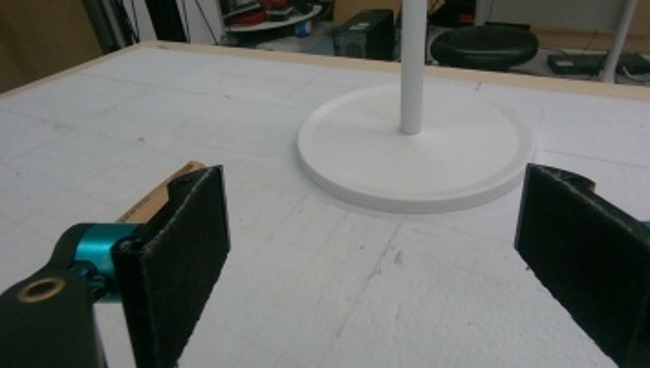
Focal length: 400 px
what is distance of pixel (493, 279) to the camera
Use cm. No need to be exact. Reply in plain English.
From the viewpoint of this photo, pixel (493, 279) is 23 centimetres away.
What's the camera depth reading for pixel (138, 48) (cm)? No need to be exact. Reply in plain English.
The range from the camera to pixel (138, 48) is 71 centimetres.
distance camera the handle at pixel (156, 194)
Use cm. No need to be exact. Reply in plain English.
The handle at pixel (156, 194) is at a depth of 29 centimetres.
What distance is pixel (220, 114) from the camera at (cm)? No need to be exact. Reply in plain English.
The range from the camera to pixel (220, 114) is 45 centimetres.
